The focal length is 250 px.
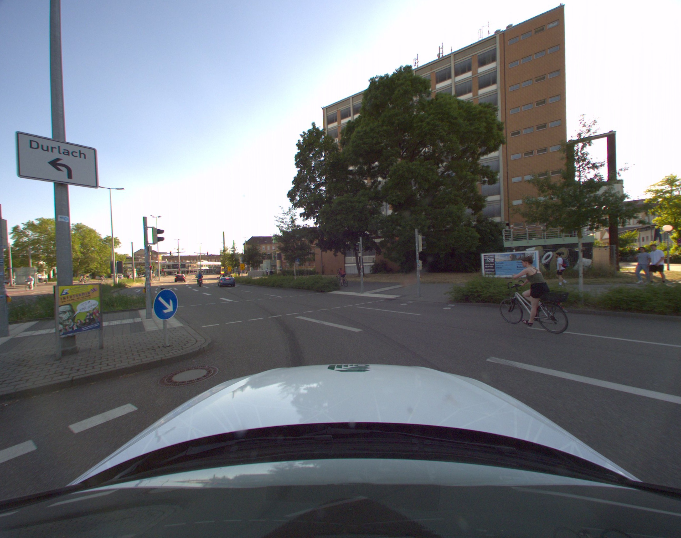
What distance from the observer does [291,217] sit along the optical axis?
22.6 m

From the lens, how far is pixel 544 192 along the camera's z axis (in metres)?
9.20

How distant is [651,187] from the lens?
108 feet

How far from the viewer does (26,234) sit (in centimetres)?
7852

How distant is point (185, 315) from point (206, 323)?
7.38 feet

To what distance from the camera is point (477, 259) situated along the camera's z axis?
25831mm

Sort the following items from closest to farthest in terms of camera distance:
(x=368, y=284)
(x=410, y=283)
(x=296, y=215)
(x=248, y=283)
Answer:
(x=410, y=283) < (x=368, y=284) < (x=296, y=215) < (x=248, y=283)

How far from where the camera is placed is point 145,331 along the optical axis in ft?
22.7

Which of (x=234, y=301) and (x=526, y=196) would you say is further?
(x=234, y=301)

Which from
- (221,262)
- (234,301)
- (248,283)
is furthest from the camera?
(221,262)

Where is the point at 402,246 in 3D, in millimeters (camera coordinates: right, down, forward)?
(4780, -1724, 21452)

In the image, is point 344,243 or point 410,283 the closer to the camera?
point 410,283

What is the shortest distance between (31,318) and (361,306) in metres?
12.2

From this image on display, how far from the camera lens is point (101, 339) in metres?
5.85

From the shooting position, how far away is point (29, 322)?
898 cm

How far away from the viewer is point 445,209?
68.9 ft

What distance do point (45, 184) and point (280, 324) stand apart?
5471mm

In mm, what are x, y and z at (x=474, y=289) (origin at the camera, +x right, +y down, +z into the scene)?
(5214, 897, 10323)

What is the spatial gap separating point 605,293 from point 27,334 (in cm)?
1684

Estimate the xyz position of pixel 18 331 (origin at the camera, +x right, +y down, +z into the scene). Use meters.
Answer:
(-9.53, 1.86, 7.44)

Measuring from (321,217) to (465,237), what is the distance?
12220 mm

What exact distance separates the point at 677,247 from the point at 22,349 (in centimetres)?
5522
